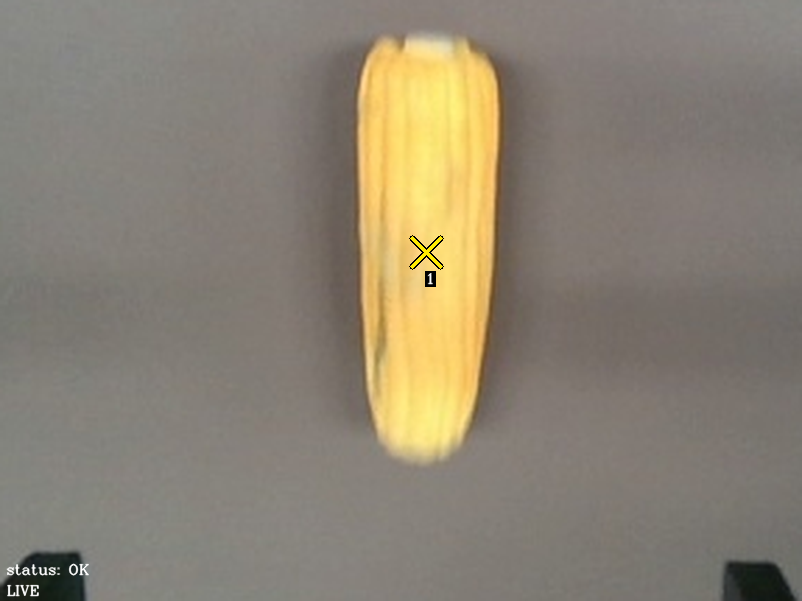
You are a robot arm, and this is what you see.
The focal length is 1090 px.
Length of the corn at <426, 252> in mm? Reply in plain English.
The physical length of the corn at <426, 252> comes to roughly 159mm.
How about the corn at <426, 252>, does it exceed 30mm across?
Yes.
